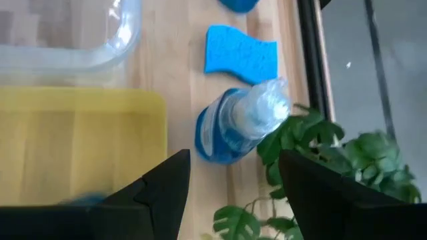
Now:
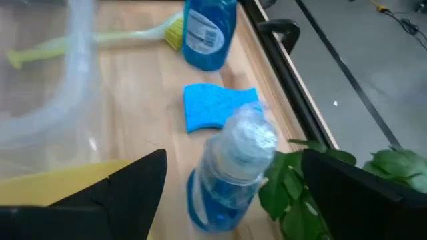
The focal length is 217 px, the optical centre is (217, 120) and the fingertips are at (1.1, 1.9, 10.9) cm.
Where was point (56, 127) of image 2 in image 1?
[107, 64]
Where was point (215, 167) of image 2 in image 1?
[233, 119]
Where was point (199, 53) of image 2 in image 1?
out of view
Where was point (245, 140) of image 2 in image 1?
[265, 109]
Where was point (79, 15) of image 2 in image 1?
out of view
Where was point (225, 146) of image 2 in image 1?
[248, 109]
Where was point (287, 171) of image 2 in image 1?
[286, 131]
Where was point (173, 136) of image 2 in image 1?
[190, 72]
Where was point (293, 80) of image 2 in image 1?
[316, 41]
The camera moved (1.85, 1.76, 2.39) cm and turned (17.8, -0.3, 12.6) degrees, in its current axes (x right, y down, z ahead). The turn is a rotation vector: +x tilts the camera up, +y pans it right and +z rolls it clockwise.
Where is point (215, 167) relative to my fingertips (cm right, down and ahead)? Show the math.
In image 1: (233, 119)
Lens distortion: small
Corrected for the turn = (233, 119) rotated by (-17.8, 0.3, -12.6) degrees = (242, 184)
Shift in x = 242 − 215 = 27 px
Pixels from centre = 242 − 217 = 25 px
Depth = (focal length × move right − pixels from centre × move ahead) / shift = (217 × 1.85 − 25 × 2.39) / 27 = (401.45 − 59.75) / 27 = 341.7 / 27 = 12.7 cm
Right of the camera = (x − centre x) × depth / focal length = (215 − 217) × 12.7 / 217 = -0.1 cm
Down from the camera = (y − centre y) × depth / focal length = (167 − 120) × 12.7 / 217 = 2.8 cm
From the fingertips = (right, down, depth) − fingertips = (-0.1, 2.8, 12.7) − (1.1, 1.9, 10.9) = (-1.2, 0.9, 1.8) cm
Is that point where the fingertips would close? maybe
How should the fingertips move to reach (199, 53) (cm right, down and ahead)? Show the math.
In image 1: out of view, so can't triangulate
Depth by eye ≈ 31.4 cm
Right of the camera = (x − centre x) × depth / focal length = (199 − 217) × 31.4 / 217 = -2.6 cm
Down from the camera = (y − centre y) × depth / focal length = (53 − 120) × 31.4 / 217 = -9.7 cm
From the fingertips = (right, down, depth) − fingertips = (-2.6, -9.7, 31.4) − (1.1, 1.9, 10.9) = (-3.7, -11.6, 20.5) cm
Is that point where the fingertips would close? no
